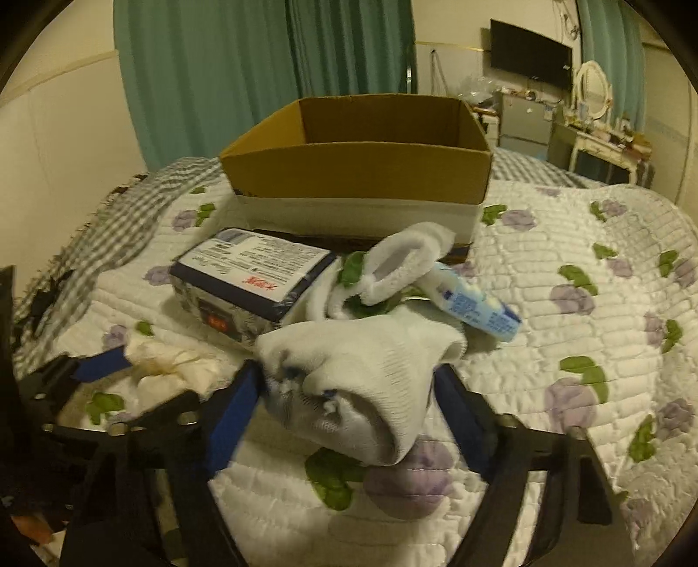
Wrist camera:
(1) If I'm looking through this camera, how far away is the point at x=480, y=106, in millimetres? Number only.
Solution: 1217
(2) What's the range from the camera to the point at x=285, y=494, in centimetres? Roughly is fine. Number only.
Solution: 10
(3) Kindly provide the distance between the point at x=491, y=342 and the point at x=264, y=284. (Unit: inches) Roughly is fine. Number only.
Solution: 6
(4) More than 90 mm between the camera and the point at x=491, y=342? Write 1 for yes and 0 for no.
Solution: 1
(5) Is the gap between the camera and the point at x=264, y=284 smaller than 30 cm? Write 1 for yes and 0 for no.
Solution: 1
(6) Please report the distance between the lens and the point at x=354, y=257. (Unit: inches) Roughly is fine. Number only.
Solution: 6
